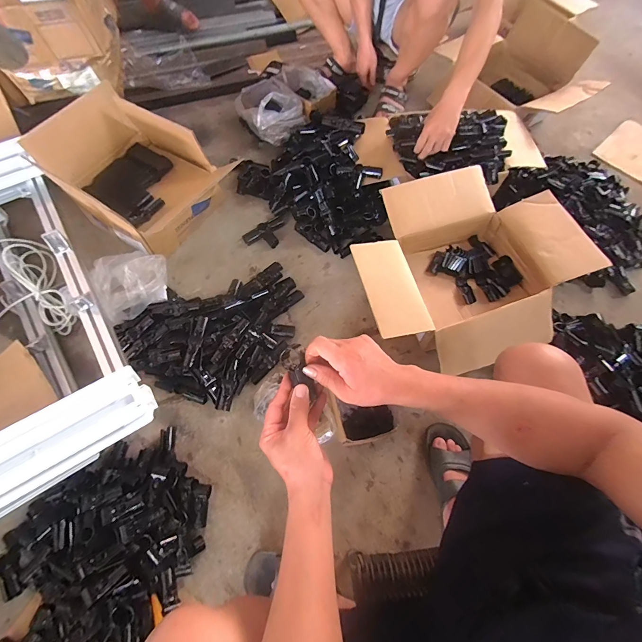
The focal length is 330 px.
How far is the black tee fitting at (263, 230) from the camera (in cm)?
98.4
